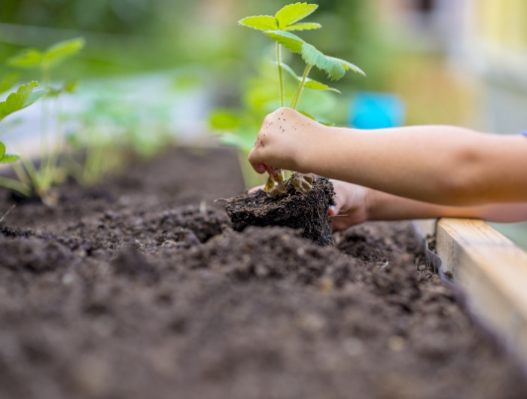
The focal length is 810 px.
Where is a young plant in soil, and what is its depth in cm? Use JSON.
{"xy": [300, 188], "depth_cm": 66.5}
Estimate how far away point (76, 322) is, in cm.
51.2
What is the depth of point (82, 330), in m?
0.507
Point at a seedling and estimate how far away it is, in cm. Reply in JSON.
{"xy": [311, 60], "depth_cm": 61.1}
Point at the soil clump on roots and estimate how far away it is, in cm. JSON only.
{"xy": [287, 211], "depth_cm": 65.7}
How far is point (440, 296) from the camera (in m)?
0.588
